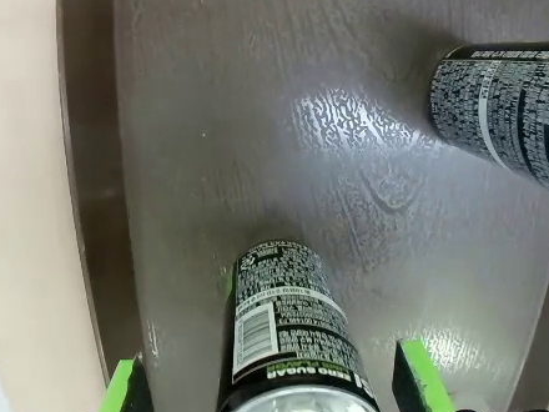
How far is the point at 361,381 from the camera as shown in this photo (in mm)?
124

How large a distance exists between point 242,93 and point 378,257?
4.33 inches

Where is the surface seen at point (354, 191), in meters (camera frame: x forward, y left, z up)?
(0.223, -0.040, 0.007)

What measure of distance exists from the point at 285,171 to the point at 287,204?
0.016 meters

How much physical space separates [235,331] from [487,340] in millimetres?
187

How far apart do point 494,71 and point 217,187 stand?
135 millimetres

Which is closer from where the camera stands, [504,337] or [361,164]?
[361,164]

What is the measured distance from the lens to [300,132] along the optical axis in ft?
0.697

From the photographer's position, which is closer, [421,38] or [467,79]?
[467,79]

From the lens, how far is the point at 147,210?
0.218 m

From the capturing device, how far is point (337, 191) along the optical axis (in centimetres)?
22.2

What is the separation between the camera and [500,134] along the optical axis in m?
0.142

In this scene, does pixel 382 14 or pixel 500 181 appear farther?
pixel 500 181

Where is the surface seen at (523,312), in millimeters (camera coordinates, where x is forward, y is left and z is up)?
(256, -162, -67)

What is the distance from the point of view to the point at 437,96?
7.70 inches

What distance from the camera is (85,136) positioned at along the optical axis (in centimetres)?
18.9

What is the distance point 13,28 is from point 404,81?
195 mm

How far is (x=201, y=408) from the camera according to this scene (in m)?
0.259

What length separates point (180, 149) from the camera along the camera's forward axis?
21.1 centimetres

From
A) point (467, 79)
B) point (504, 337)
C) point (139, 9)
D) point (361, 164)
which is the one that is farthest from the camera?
point (504, 337)

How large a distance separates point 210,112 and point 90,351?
158 millimetres

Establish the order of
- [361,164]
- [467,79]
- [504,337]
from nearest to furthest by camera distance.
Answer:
[467,79]
[361,164]
[504,337]

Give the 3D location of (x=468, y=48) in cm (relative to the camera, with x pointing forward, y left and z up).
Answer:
(18.8, -9.0, 7.3)
